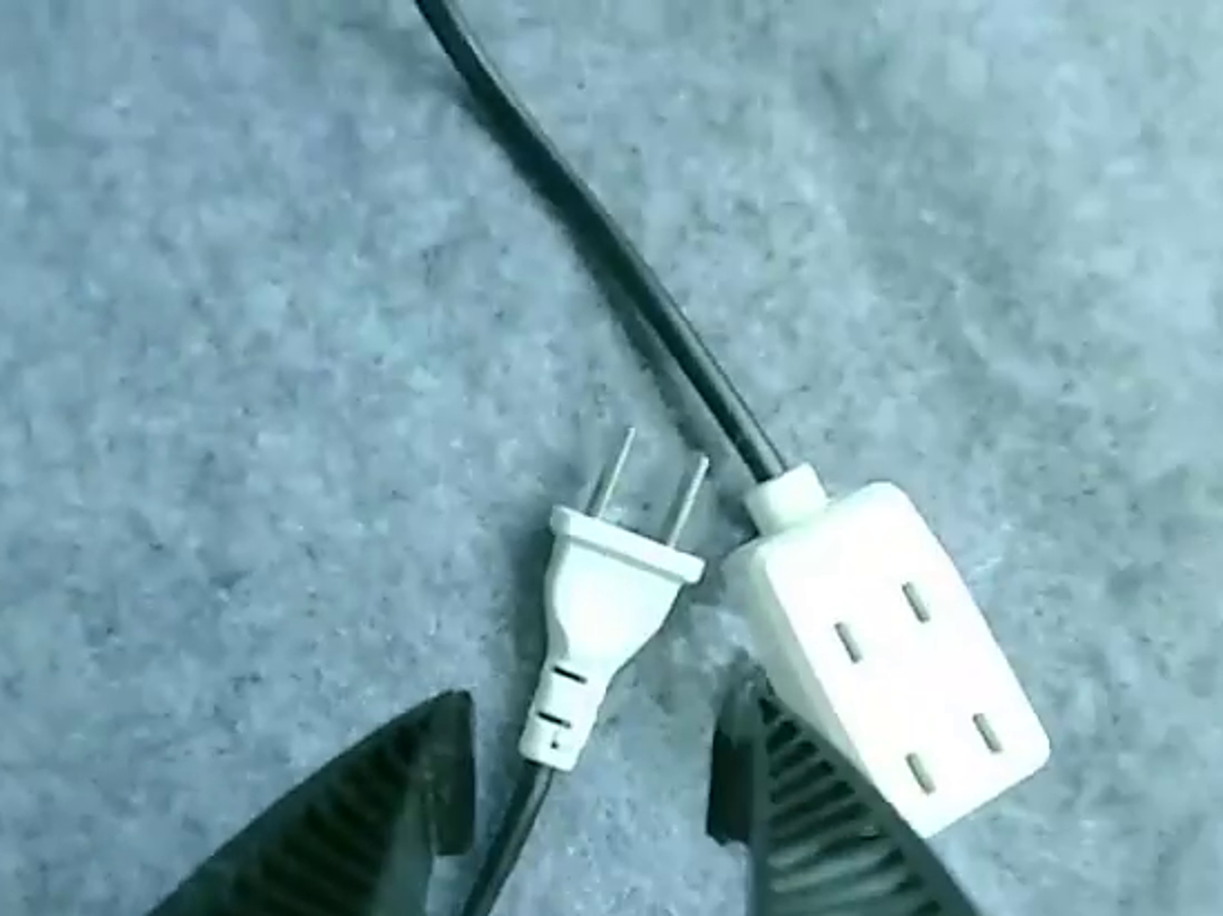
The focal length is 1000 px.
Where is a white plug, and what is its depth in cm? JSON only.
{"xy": [607, 589], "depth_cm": 15.1}
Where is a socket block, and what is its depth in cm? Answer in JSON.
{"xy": [889, 651], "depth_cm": 14.4}
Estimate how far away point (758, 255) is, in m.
0.165
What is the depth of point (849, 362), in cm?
16.6
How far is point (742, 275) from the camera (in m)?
0.164
